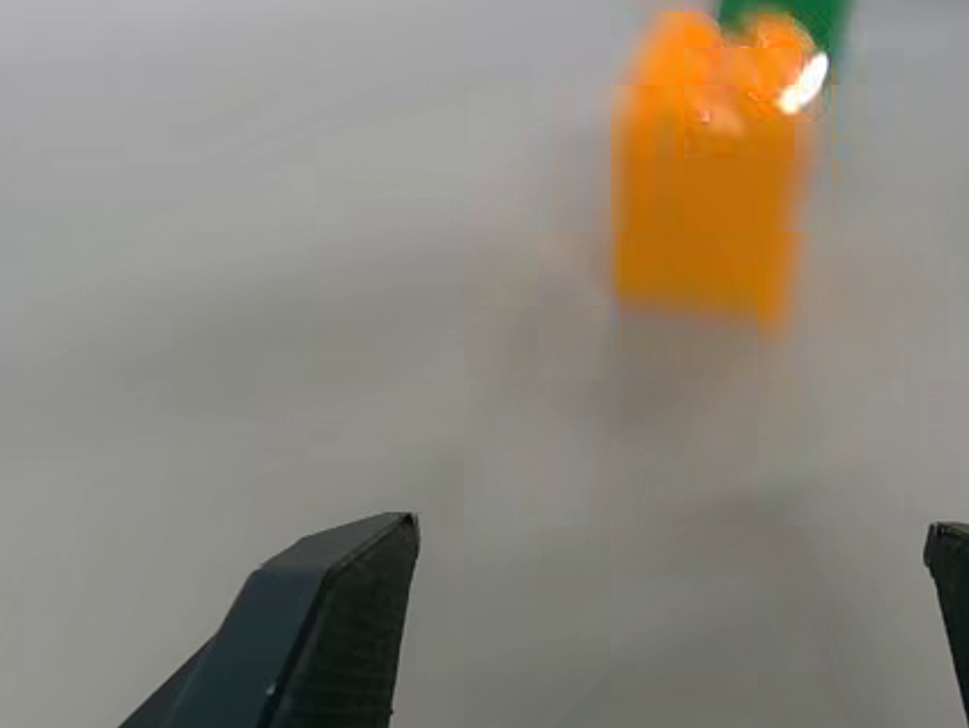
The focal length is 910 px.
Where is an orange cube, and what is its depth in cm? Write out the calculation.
Location: (715, 122)
Edges: (619, 147), (805, 176)
Span in the image = sqrt((805 - 619)**2 + (176 - 147)**2) = 188 px
True span ~ 3.2 cm
Distance = focal length * true span / span in the image = 910 * 3.2 / 188 = 15.5 cm
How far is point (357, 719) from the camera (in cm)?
7.9
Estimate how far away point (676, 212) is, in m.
0.16
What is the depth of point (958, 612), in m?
0.10
